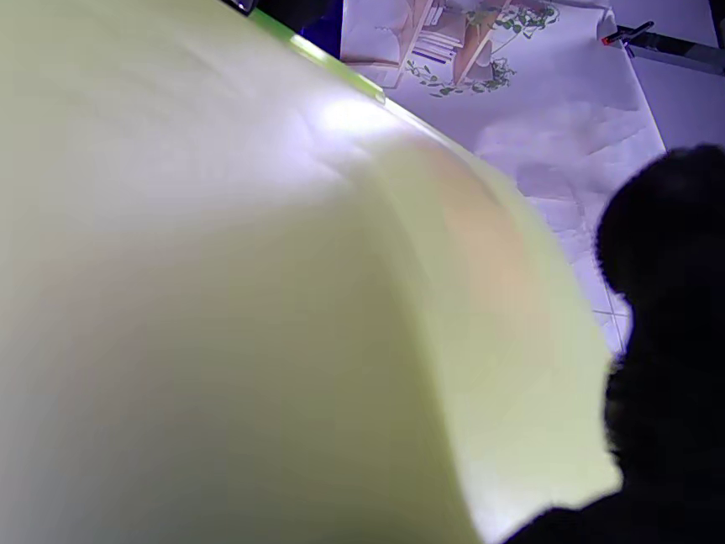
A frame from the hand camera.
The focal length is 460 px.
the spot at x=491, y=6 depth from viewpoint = 112.2 centimetres
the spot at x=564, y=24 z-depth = 117.4 centimetres
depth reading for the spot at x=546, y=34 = 114.8 centimetres
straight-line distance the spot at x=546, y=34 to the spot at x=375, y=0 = 41.1 centimetres
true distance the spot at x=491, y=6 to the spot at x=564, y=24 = 19.0 centimetres
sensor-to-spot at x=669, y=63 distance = 205.0 centimetres
